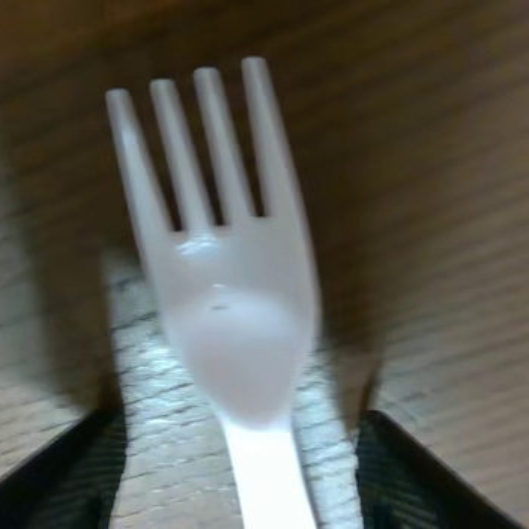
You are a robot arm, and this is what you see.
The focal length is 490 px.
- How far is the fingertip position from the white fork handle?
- The gap is 2.2 cm.
